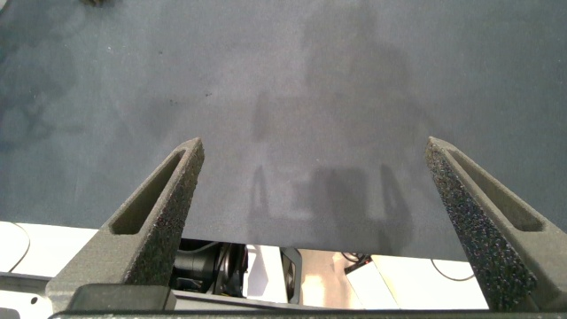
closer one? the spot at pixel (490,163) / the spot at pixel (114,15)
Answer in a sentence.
Measured from the camera, the closer of the spot at pixel (490,163) and the spot at pixel (114,15) is the spot at pixel (490,163).
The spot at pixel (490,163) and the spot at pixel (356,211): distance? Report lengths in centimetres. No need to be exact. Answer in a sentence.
The distance separating the spot at pixel (490,163) and the spot at pixel (356,211) is roughly 11 centimeters.
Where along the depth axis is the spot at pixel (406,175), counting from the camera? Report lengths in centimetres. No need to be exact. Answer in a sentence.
The camera's distance to the spot at pixel (406,175) comes out to 23 centimeters.
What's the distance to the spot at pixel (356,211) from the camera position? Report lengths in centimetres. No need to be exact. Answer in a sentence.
The image puts the spot at pixel (356,211) at a depth of 23 centimeters.
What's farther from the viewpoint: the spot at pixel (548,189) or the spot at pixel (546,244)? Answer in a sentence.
Comparing the spot at pixel (548,189) with the spot at pixel (546,244), the object at greater depth is the spot at pixel (548,189).
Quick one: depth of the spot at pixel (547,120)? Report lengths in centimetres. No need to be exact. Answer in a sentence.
The range from the camera to the spot at pixel (547,120) is 22 centimeters.
